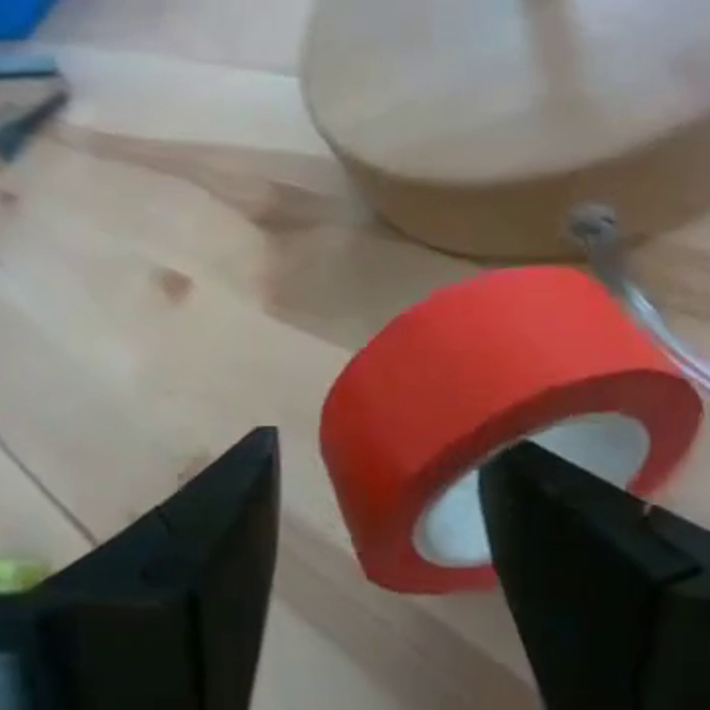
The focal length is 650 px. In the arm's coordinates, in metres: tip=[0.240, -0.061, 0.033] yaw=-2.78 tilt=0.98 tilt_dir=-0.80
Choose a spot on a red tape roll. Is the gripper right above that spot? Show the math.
Red tape roll: at (503, 403)
Spot straight below the gripper: (392, 460)
Offset right in the picture ≈ 0.023 m
Offset up in the picture ≈ -0.001 m
Picture right, in the arm's axes = (cos(yaw), sin(yaw)) = (cos(-2.78), sin(-2.78)) = (-0.935, -0.354)
Picture up, in the arm's axes = (-sin(yaw), cos(yaw)) = (0.354, -0.935)
Move = offset right · picture right + offset up · picture up = 0.023 · (-0.935, -0.354) + (-0.001) · (0.354, -0.935) = (-0.022, -0.007) m
New position = tip + move = (0.240, -0.061) + (-0.022, -0.007) = (0.218, -0.068) m
Distance to move = √((-0.022)² + (-0.007)²) = 0.023 m
Lined up (within 0.02 m)? 0.023 ≥ 0.02, so no
